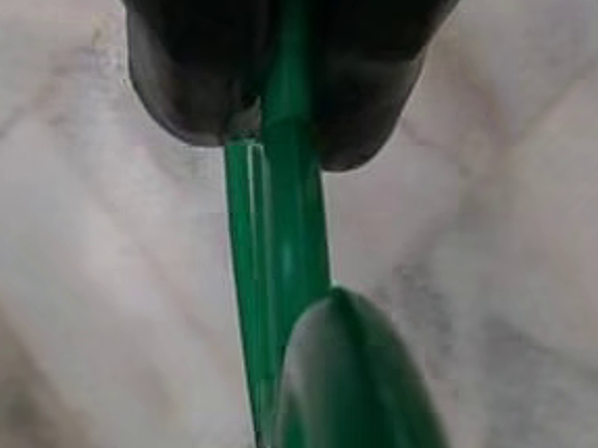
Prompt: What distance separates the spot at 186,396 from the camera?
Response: 64.6 centimeters.

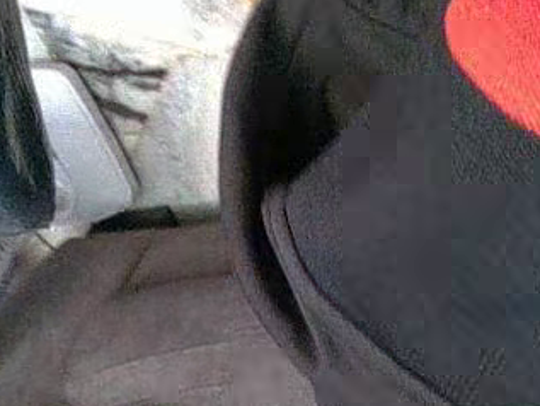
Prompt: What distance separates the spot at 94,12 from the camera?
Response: 78.0 centimeters.

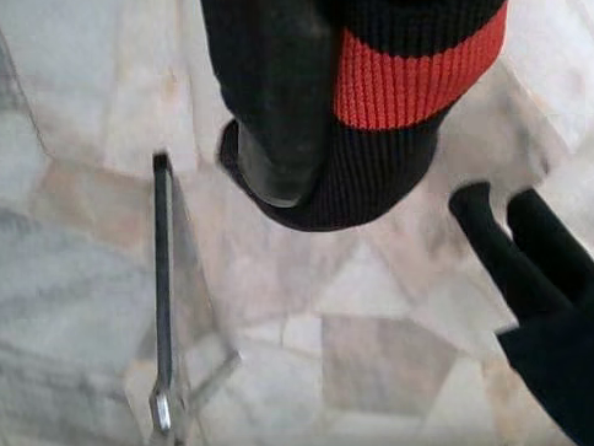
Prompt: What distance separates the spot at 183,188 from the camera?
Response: 78.2 centimeters.

